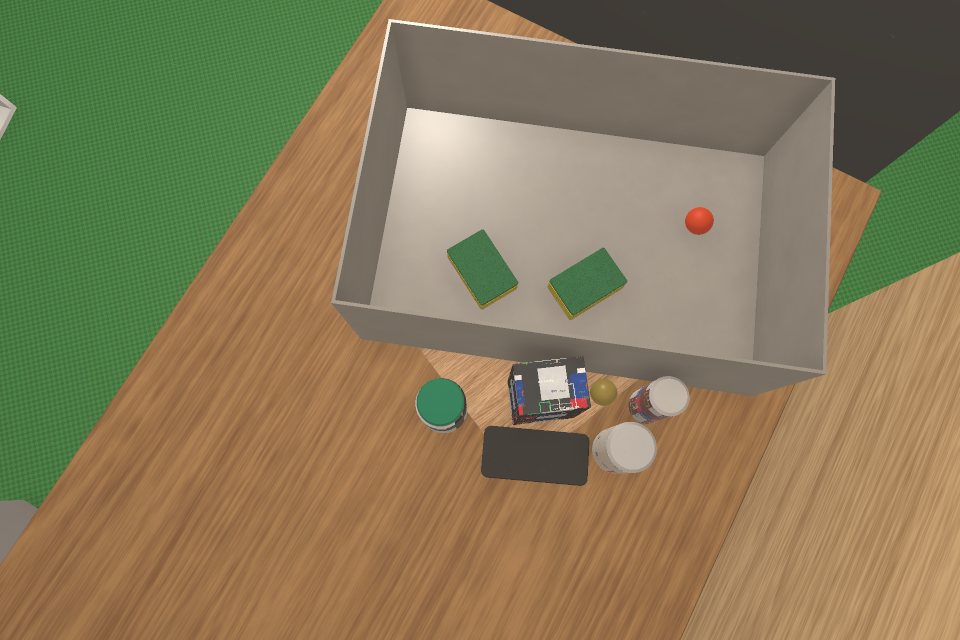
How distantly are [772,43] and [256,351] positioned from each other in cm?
93.2

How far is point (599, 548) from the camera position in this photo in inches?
38.26

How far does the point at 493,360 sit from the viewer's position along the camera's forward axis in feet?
3.388

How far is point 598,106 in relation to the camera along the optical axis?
1.039m

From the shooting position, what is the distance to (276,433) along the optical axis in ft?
3.301

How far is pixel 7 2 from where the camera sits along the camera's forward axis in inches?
85.49

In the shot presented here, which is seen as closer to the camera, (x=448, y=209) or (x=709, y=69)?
(x=709, y=69)

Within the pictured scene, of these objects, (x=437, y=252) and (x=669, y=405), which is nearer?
(x=669, y=405)

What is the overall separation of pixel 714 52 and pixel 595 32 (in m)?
0.225

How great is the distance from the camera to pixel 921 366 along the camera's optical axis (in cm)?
108.4

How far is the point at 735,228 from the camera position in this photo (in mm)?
1080

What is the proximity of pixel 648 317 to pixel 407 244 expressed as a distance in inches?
15.45

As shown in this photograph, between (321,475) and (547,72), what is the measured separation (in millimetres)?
669

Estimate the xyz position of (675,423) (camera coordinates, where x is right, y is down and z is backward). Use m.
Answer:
(0.292, 0.155, -1.013)

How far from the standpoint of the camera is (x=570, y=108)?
105.6 cm

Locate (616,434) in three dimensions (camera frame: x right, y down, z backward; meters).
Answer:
(0.179, 0.150, -0.888)

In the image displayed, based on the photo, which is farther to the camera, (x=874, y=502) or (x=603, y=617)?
(x=874, y=502)
